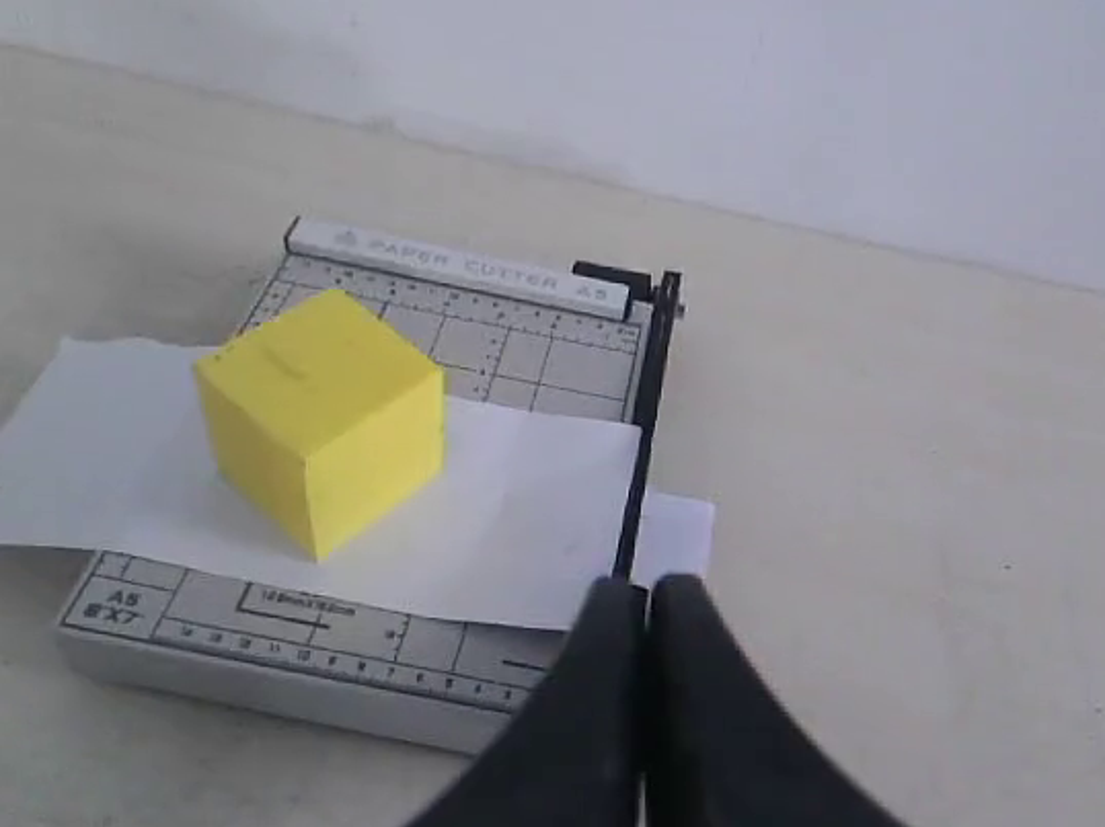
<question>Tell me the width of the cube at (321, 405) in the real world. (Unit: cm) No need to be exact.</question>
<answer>9cm</answer>
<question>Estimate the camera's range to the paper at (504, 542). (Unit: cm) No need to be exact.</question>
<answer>39cm</answer>
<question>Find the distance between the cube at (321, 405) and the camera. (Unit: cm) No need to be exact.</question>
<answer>35cm</answer>
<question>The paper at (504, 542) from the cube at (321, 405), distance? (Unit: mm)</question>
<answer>89mm</answer>
